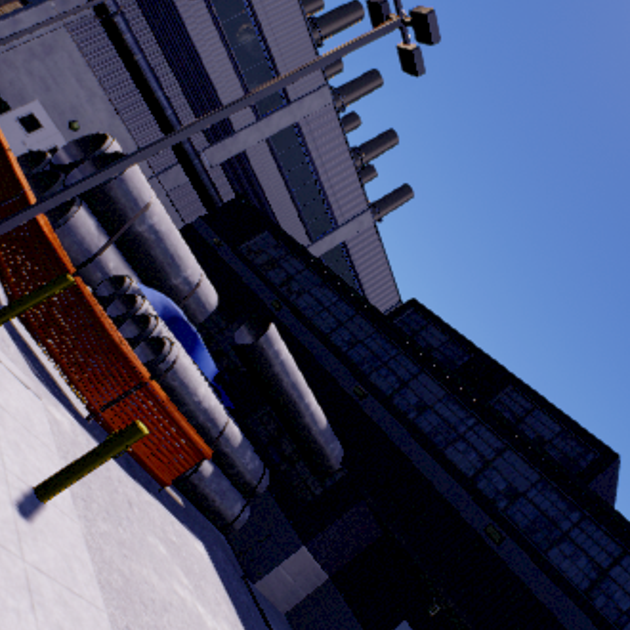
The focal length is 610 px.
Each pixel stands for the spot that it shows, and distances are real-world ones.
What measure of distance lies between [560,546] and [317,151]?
26.0 metres

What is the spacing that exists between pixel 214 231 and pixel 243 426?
38.7 ft

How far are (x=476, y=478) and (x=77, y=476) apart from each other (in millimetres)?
11137

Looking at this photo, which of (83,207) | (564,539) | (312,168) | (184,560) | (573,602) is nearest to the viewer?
(184,560)

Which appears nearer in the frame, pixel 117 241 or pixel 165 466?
pixel 165 466

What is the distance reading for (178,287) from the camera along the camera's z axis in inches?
797

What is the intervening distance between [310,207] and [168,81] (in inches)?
401

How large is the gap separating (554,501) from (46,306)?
11783 mm

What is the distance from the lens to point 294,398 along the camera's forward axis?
15117mm

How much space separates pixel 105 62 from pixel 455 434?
2203 cm

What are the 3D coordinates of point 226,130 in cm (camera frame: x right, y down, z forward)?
(-414, -915, 3156)

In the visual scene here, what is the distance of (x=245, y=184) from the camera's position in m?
33.4

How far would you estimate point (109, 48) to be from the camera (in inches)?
1091

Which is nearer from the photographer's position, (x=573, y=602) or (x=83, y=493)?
(x=83, y=493)

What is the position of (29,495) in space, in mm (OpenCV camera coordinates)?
(-2795, 1819, 6652)

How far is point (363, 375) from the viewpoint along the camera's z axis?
1921 cm

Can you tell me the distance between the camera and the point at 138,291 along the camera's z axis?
16.7 meters

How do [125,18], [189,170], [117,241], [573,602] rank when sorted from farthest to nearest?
[189,170] → [125,18] → [117,241] → [573,602]

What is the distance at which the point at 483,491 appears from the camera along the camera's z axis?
593 inches

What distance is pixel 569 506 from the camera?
13.9m

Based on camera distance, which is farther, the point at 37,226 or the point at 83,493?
the point at 37,226

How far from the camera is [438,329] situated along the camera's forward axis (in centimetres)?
2388

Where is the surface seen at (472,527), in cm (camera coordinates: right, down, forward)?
(388, 518, 1436)
